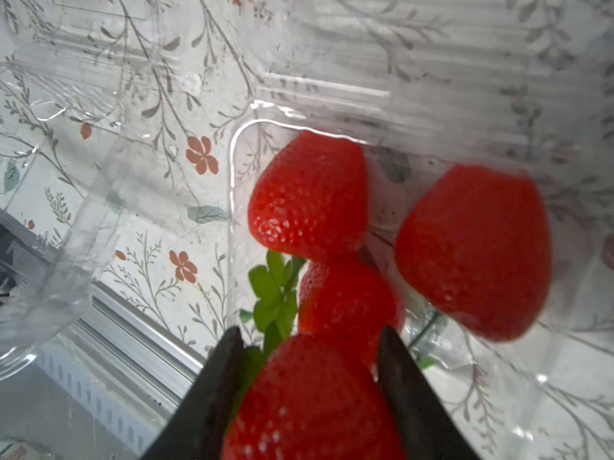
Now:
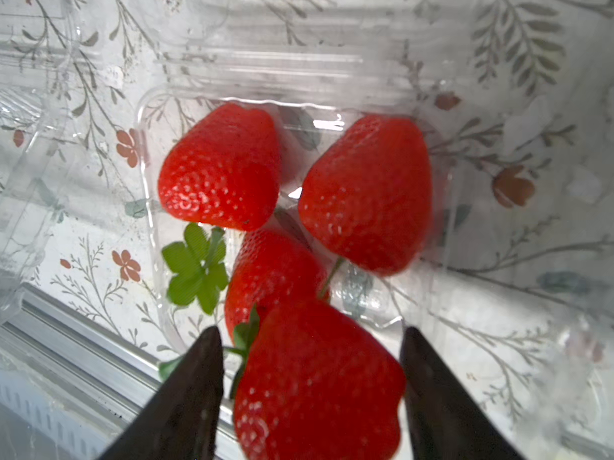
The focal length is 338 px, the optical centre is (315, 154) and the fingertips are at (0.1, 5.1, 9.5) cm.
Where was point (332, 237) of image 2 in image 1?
[427, 286]
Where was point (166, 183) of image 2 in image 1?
[256, 210]
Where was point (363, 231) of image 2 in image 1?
[466, 286]
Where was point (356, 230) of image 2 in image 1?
[457, 283]
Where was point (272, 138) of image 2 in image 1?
[363, 172]
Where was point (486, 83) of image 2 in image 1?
[613, 141]
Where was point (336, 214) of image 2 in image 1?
[435, 263]
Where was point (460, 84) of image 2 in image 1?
[581, 139]
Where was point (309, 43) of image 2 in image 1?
[411, 75]
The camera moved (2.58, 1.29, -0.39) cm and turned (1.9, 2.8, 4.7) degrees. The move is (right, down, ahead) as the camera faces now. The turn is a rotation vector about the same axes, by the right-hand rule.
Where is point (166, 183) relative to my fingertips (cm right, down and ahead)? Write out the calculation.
In image 1: (256, 210)
Lens distortion: small
Corrected for the turn = (256, 210) rotated by (-1.9, -2.8, -4.7) degrees = (244, 228)
Disparity in x = 244 - 166 = 78 px
Pixels from centre = 244 - 315 = -71 px
Depth = (focal length * move right - pixels from centre * move ahead) / disparity = (338 * 2.58 - (-71) * (-0.39)) / 78 = (872.04 - 27.69) / 78 = 844.35 / 78 = 10.8 cm
Right of the camera = (x - centre x) * depth / focal length = (166 - 315) * 10.8 / 338 = -4.8 cm
Down from the camera = (y - centre y) * depth / focal length = (183 - 154) * 10.8 / 338 = 0.9 cm
Offset = (right, down, depth) - fingertips = (-4.8, 0.9, 10.8) - (0.1, 5.1, 9.5) = (-4.9, -4.2, 1.3) cm
Between the fingers? no
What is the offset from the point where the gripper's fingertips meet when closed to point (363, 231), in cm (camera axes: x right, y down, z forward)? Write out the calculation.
In image 1: (466, 286)
Lens distortion: small
Corrected for the turn = (466, 286) rotated by (-1.9, -2.8, -4.7) degrees = (459, 284)
Disparity in x = 459 - 363 = 96 px
Pixels from centre = 459 - 315 = 144 px
Depth = (focal length * move right - pixels from centre * move ahead) / disparity = (338 * 2.58 - 144 * (-0.39)) / 96 = (872.04 - (-56.16)) / 96 = 928.2 / 96 = 9.7 cm
Right of the camera = (x - centre x) * depth / focal length = (363 - 315) * 9.7 / 338 = 1.4 cm
Down from the camera = (y - centre y) * depth / focal length = (231 - 154) * 9.7 / 338 = 2.2 cm
Offset = (right, down, depth) - fingertips = (1.4, 2.2, 9.7) - (0.1, 5.1, 9.5) = (1.3, -2.9, 0.2) cm
Between the fingers? no
